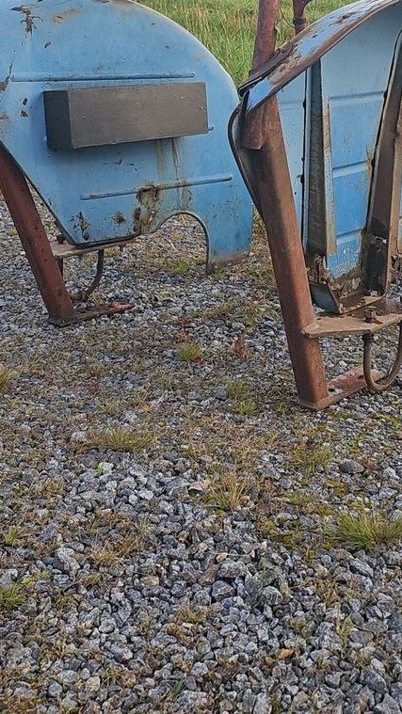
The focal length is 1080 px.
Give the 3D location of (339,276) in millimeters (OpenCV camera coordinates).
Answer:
(433, -253, 3370)

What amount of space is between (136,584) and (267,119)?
1199mm

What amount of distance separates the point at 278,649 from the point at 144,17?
247cm

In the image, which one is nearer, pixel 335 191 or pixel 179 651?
pixel 179 651

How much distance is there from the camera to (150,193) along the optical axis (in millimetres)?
4004

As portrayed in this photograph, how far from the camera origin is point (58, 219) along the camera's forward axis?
3785 mm

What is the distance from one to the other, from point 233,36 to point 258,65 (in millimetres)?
7195

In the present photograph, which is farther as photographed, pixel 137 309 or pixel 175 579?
pixel 137 309

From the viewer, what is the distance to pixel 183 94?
12.8ft

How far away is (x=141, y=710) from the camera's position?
2.13 m

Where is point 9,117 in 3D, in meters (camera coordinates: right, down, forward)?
(-0.65, -0.82, 3.64)

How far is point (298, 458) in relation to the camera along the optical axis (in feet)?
9.98

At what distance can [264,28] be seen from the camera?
2.97m

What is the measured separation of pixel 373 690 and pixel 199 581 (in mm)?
492

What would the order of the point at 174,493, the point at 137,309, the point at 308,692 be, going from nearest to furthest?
the point at 308,692
the point at 174,493
the point at 137,309

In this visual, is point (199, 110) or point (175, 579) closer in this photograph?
point (175, 579)

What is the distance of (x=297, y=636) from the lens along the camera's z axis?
2.32 m

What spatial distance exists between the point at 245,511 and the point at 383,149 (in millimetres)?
1260

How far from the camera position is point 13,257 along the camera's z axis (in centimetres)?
500

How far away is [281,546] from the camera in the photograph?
2627mm

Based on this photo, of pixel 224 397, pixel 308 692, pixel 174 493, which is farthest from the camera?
pixel 224 397

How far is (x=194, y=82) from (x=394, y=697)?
253cm

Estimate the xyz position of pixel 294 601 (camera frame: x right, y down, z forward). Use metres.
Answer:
(0.20, 0.52, 2.42)
